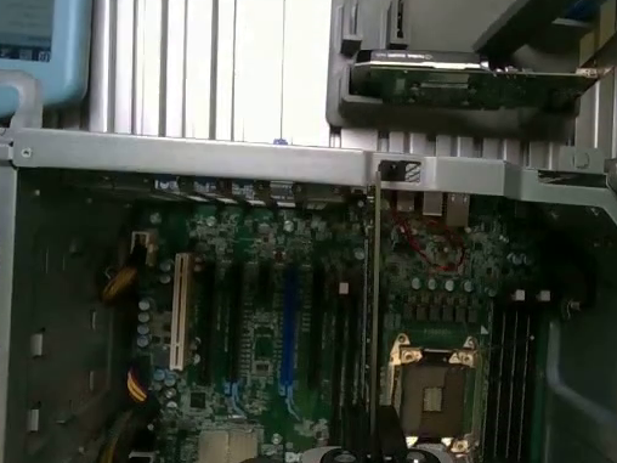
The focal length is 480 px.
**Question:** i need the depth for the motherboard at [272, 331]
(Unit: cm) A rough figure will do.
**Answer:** 37 cm

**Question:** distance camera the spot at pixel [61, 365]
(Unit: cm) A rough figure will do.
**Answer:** 27 cm

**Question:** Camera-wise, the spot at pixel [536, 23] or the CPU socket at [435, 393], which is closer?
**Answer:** The spot at pixel [536, 23]

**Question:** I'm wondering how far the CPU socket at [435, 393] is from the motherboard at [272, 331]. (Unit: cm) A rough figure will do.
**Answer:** 14 cm

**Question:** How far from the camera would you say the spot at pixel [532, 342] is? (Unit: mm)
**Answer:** 372 mm

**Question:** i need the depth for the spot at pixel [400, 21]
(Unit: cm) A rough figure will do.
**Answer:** 37 cm

